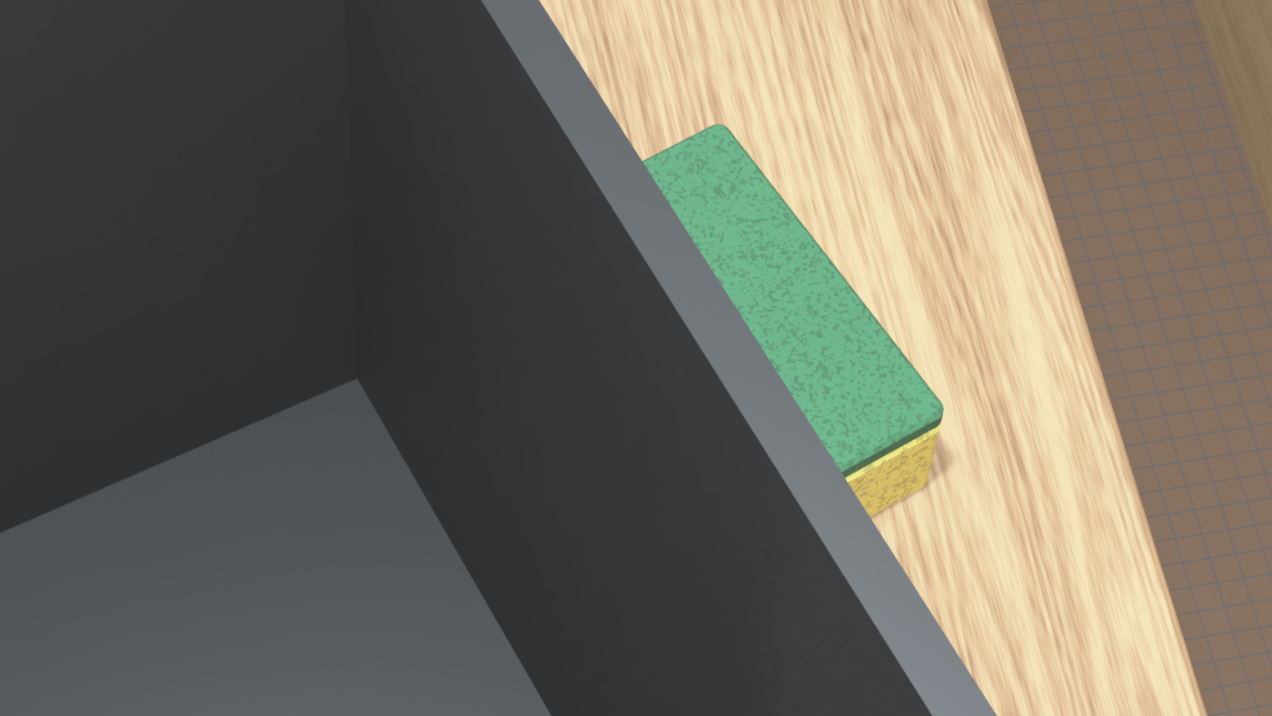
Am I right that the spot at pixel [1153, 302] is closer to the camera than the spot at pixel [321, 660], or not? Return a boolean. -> false
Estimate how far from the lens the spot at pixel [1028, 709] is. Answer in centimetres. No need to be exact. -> 82 cm
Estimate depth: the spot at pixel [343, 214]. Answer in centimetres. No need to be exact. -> 79 cm
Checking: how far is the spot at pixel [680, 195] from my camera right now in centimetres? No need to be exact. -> 85 cm
